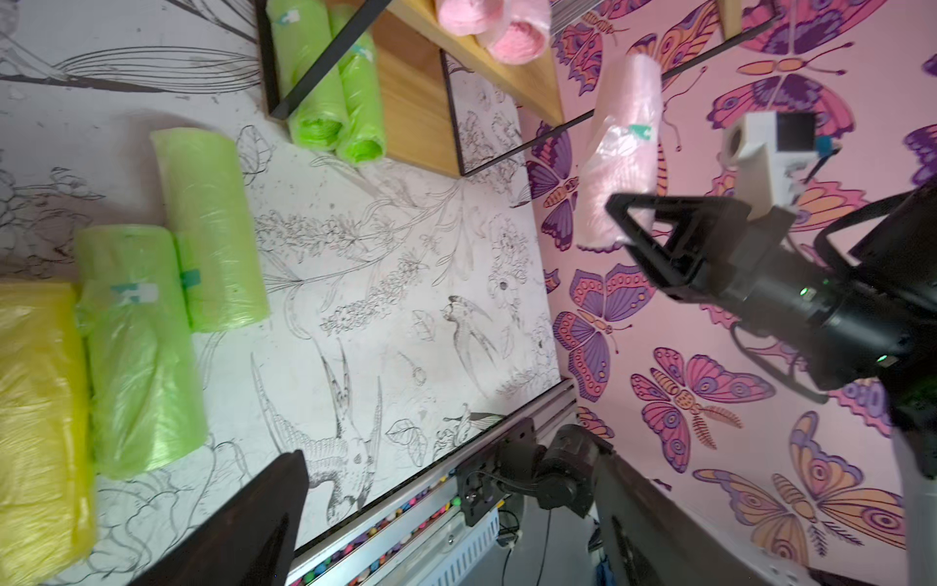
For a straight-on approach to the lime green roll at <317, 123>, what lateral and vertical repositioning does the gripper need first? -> Slide 12.9 centimeters to the left and 7.7 centimeters up.
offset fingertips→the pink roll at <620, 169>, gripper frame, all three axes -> The pink roll at <620, 169> is 13.3 centimeters to the right, 4.8 centimeters up and 21.1 centimeters forward.
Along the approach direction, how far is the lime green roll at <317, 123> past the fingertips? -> I'd say 28.3 centimeters.
